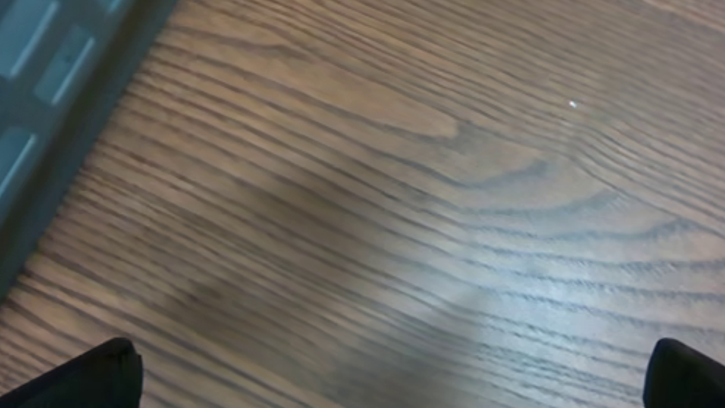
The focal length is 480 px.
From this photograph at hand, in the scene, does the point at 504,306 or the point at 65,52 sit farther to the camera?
the point at 504,306

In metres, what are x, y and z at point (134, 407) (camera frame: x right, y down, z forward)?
(-0.046, 0.041, 0.098)

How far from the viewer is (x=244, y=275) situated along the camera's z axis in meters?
0.190

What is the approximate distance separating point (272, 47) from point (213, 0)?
36 mm

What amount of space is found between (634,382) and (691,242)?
61mm

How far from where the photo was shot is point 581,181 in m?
0.193

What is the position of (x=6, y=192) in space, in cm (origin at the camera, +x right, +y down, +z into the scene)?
(-11.0, -0.3, 15.2)

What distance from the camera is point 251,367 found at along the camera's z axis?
0.184 metres

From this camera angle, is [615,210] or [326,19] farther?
[326,19]

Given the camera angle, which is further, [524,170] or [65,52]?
[524,170]

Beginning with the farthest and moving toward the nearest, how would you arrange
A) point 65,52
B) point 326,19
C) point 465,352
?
1. point 326,19
2. point 465,352
3. point 65,52

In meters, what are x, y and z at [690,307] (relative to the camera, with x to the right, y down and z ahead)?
(0.130, 0.041, 0.182)

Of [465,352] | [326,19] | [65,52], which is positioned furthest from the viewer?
[326,19]

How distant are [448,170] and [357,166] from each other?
0.038m

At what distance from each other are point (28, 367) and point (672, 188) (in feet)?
0.869

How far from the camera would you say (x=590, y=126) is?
19.8 centimetres

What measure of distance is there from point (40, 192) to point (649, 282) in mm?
237

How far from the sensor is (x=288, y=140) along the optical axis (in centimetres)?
20.1

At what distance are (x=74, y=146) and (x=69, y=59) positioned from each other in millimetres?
49

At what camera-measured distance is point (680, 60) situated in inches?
7.96

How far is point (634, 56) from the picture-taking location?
0.203 metres

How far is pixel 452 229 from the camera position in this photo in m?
0.191

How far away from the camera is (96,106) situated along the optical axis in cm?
19.2
